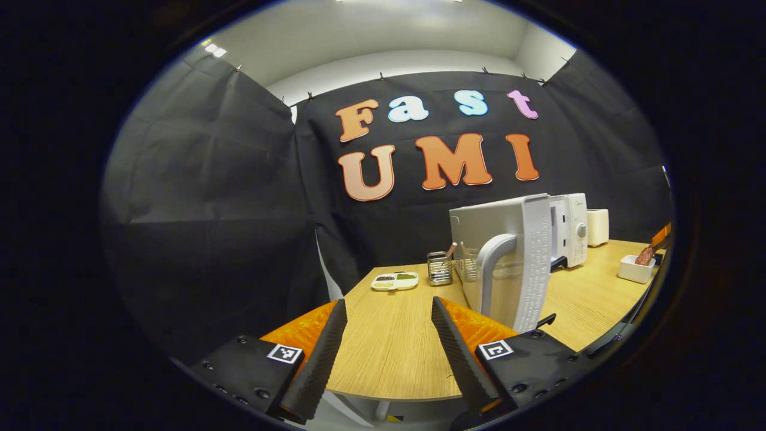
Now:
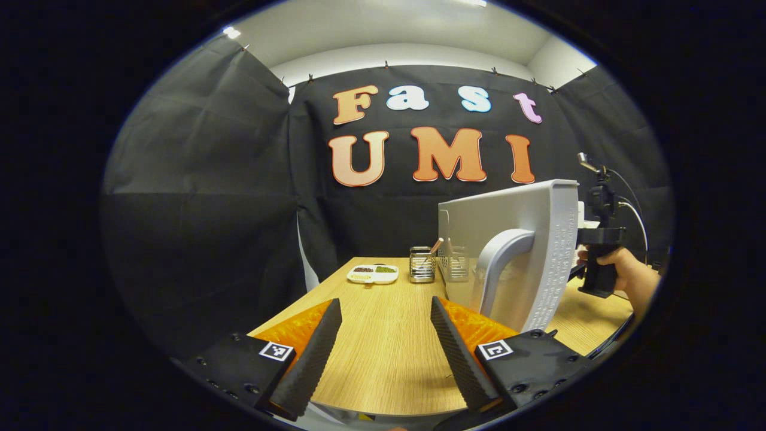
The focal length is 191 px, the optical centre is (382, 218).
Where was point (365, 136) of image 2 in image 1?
[372, 151]
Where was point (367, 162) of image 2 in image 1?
[377, 176]
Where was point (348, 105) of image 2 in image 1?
[352, 121]
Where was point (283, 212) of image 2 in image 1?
[302, 229]
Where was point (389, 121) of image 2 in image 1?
[393, 134]
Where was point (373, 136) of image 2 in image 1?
[380, 151]
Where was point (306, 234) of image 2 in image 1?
[326, 250]
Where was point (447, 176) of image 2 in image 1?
[455, 182]
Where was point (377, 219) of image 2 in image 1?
[393, 229]
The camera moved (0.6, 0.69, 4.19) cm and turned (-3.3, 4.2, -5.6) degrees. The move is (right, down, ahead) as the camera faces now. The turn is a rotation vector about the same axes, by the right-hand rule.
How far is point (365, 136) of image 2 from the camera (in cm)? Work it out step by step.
Same point in image 1: (372, 151)
Lens distortion: too large to triangulate
Depth by eye ≈ 89.4 cm
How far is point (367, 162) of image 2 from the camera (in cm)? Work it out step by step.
Same point in image 1: (377, 176)
Lens distortion: too large to triangulate
Depth by eye ≈ 90.7 cm
